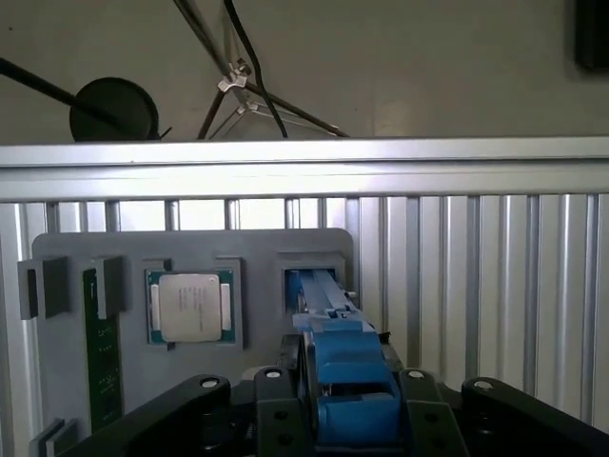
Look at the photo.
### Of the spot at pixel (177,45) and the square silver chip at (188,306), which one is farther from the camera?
The spot at pixel (177,45).

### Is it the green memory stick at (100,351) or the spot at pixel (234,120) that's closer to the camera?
The green memory stick at (100,351).

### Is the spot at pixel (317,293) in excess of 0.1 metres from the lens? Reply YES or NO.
YES.

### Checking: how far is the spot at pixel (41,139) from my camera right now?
1.03 metres.

